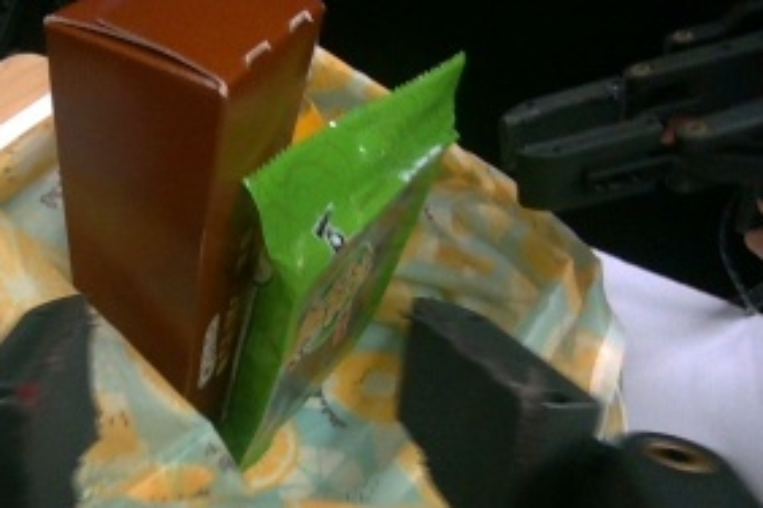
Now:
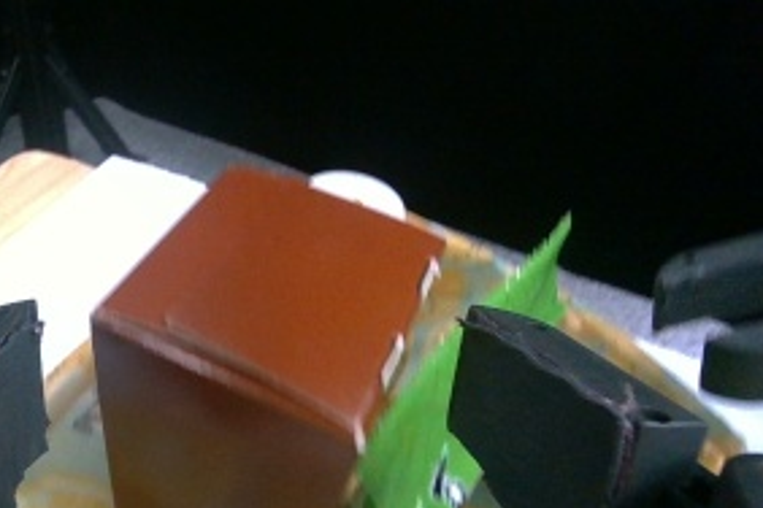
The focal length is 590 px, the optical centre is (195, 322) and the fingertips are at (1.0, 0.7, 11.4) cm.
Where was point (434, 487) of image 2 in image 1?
[317, 229]
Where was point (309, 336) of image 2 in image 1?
[199, 33]
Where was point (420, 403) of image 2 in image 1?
[307, 158]
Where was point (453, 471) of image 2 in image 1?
[335, 223]
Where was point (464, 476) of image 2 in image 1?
[345, 230]
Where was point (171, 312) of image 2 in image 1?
[101, 14]
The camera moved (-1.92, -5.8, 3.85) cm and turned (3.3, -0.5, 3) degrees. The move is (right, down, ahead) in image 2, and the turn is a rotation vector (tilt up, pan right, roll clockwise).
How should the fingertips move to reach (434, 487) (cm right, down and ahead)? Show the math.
Same point in image 1: (317, 229)
Lens distortion: small
Without the rotation = (317, 229) rotated by (-3.3, 0.5, -3) degrees = (317, 257)
Parallax in y = 257 - 487 = -230 px
Pixels from centre = 257 - 322 = -65 px
Depth = (focal length * move down - pixels from centre * move ahead) / parallax = (590 * (-5.8) - (-65) * 3.85) / (-230) = (-3422 - (-250.25)) / (-230) = -3171.75 / (-230) = 13.8 cm
Right of the camera = (x - centre x) * depth / focal length = (434 - 195) * 13.8 / 590 = 5.6 cm
Down from the camera = (y - centre y) * depth / focal length = (487 - 322) * 13.8 / 590 = 3.9 cm
From the fingertips = (right, down, depth) - fingertips = (5.6, 3.9, 13.8) - (1.0, 0.7, 11.4) = (4.6, 3.2, 2.4) cm
Would closing now pinch that exact spot? no
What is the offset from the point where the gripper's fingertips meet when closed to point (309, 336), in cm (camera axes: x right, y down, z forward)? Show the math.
Same point in image 1: (199, 33)
Lens distortion: small
Without the rotation = (199, 33) rotated by (-3.3, 0.5, -3) degrees = (190, 74)
Parallax in y = 74 - 336 = -262 px
Pixels from centre = 74 - 322 = -248 px
Depth = (focal length * move down - pixels from centre * move ahead) / parallax = (590 * (-5.8) - (-248) * 3.85) / (-262) = (-3422 - (-954.8)) / (-262) = -2467.2 / (-262) = 9.4 cm
Right of the camera = (x - centre x) * depth / focal length = (309 - 195) * 9.4 / 590 = 1.8 cm
Down from the camera = (y - centre y) * depth / focal length = (336 - 322) * 9.4 / 590 = 0.2 cm
From the fingertips = (right, down, depth) - fingertips = (1.8, 0.2, 9.4) - (1.0, 0.7, 11.4) = (0.8, -0.5, -2.0) cm
Would closing now pinch that exact spot? maybe
